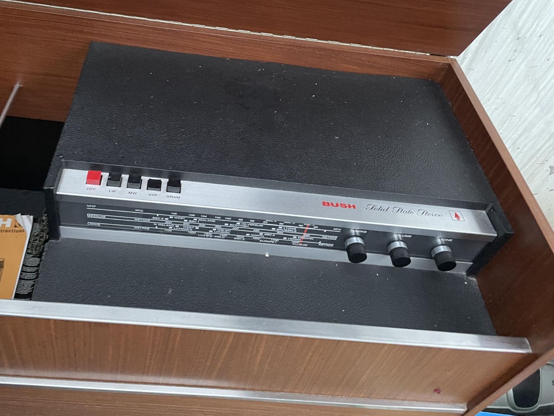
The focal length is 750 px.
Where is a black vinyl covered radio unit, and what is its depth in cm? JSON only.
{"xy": [269, 162], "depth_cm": 79.6}
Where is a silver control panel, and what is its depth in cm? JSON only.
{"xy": [266, 222], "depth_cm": 75.8}
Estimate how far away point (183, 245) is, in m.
0.783
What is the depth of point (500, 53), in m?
1.166
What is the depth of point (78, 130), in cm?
79.0
